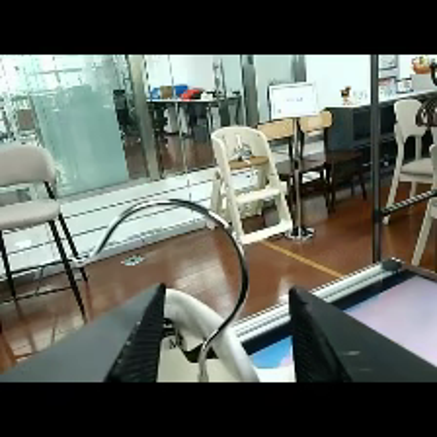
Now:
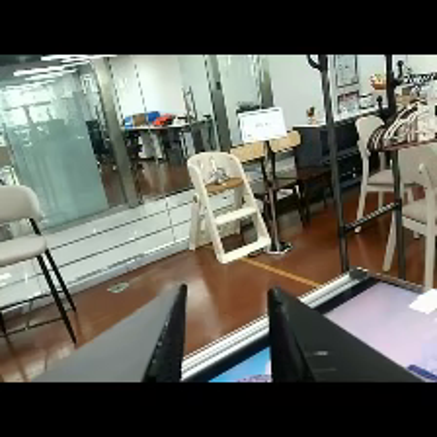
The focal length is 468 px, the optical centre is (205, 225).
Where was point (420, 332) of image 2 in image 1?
out of view
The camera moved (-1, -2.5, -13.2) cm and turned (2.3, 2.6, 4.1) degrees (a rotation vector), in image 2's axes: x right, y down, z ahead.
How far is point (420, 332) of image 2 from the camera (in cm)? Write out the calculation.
Same point in image 1: out of view, so can't triangulate
Depth by eye: about 110.8 cm
